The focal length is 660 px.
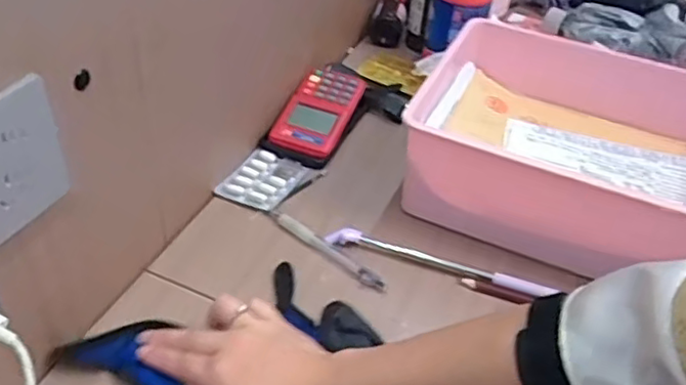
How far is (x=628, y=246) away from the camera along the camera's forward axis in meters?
0.556

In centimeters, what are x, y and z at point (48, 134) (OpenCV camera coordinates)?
(-18.1, -3.6, 40.8)

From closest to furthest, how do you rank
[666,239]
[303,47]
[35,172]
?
1. [35,172]
2. [666,239]
3. [303,47]

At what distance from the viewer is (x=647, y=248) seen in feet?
1.805

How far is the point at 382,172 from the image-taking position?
0.772m

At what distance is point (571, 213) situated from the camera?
1.831 ft

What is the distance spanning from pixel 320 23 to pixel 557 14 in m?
0.431

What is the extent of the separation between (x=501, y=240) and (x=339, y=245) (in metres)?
0.152

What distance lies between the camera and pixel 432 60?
2.594 feet

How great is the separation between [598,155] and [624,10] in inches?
12.94

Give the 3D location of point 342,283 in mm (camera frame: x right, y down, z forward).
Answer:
(0, 80, 588)

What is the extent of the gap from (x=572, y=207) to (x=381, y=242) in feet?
0.554

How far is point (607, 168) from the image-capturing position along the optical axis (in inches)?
26.33

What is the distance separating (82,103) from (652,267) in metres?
0.359

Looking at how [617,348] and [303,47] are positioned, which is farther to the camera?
[303,47]

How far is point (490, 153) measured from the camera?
555mm

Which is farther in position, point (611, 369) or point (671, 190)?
point (671, 190)

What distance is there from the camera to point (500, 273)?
1.928 feet

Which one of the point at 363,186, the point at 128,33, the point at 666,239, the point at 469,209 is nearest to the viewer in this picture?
the point at 128,33

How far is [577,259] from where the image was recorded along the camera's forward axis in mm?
590

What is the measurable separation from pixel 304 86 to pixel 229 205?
190mm

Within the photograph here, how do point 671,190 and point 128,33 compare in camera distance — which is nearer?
point 128,33

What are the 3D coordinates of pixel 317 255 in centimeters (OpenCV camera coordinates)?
(-2.3, 5.7, 60.4)
